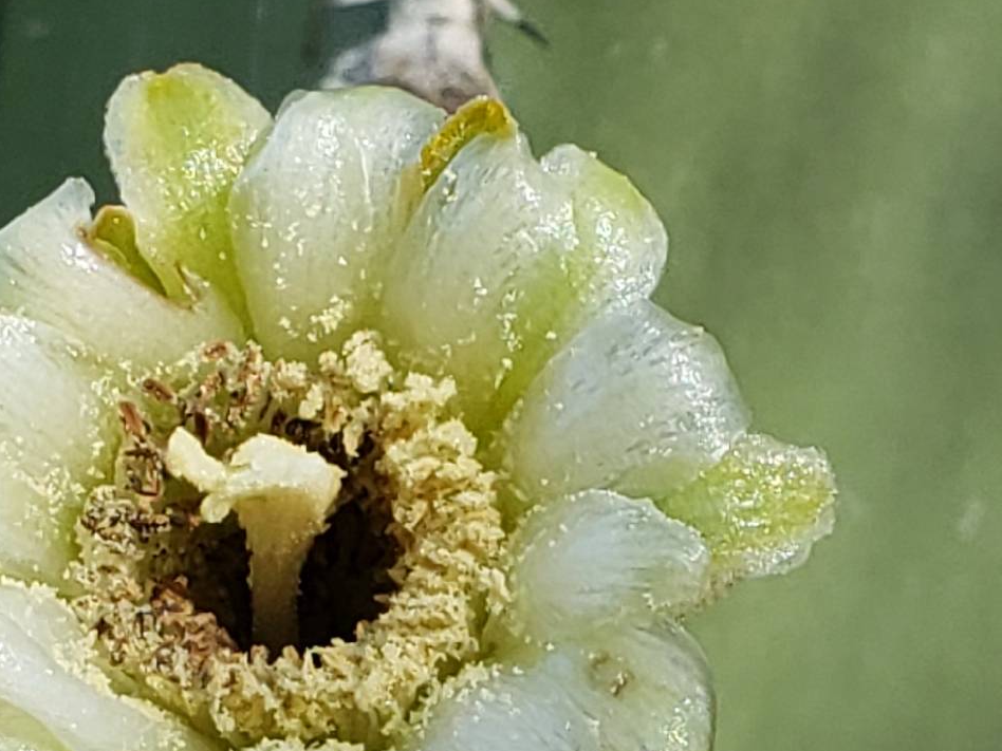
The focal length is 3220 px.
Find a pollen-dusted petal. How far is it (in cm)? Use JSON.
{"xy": [11, 679], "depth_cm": 9.5}
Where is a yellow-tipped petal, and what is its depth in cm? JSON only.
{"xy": [182, 168], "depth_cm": 10.2}
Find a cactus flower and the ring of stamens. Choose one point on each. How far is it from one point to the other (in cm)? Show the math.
Cactus flower: at (292, 539), depth ≈ 10.1 cm
Ring of stamens: at (351, 571), depth ≈ 10.5 cm
Difference across the image ≈ 0.2 cm
Depth difference = 10.5 - 10.1 = 0.4 cm
Distance = √(difference across the image² + depth difference²) = √(0.2² + 0.4²) = 0.4 cm
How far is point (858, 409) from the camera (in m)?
0.124
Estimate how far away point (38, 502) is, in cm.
10.2
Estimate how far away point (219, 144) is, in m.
0.103
